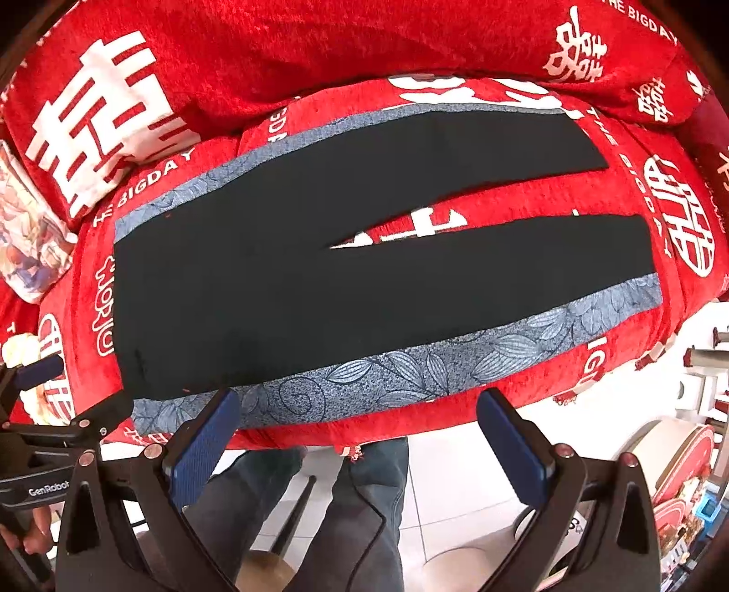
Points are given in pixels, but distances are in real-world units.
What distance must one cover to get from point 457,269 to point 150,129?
0.51m

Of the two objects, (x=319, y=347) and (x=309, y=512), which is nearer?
(x=319, y=347)

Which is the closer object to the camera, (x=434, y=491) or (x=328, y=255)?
(x=328, y=255)

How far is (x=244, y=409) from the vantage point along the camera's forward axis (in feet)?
1.00

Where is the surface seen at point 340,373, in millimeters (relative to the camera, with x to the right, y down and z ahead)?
(-18, 66, 289)

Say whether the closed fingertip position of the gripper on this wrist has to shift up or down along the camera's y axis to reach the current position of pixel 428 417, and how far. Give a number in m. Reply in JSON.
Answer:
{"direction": "down", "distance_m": 0.090}

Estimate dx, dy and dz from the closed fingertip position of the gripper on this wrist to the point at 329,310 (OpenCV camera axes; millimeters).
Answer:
(-30, -37, 166)

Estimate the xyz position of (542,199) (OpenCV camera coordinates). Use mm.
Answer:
(241, -145, 285)

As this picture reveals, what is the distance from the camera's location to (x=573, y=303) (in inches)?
10.21

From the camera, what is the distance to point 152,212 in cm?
34.5

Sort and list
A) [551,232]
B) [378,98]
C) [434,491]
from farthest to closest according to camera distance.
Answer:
1. [434,491]
2. [378,98]
3. [551,232]

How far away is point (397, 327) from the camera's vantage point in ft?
0.93

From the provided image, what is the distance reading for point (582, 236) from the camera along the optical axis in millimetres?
266

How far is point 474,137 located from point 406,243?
18.9cm

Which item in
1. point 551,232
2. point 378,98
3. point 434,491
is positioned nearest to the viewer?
point 551,232

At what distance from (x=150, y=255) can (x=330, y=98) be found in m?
0.37

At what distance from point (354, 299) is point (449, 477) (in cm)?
73.9

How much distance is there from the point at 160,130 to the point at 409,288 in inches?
18.51

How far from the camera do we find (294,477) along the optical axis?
0.76 m

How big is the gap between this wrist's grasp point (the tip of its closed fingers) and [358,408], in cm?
17.4

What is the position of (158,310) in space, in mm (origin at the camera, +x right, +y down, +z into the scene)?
(-274, 0, 316)

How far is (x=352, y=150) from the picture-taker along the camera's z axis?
0.32 meters

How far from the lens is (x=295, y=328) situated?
11.71 inches

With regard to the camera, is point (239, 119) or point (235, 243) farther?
point (239, 119)

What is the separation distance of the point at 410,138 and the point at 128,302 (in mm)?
472

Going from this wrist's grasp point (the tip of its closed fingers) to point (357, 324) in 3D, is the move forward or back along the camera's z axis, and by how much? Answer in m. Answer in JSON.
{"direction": "forward", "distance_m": 0.161}

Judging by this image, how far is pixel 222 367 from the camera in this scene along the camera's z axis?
11.99 inches
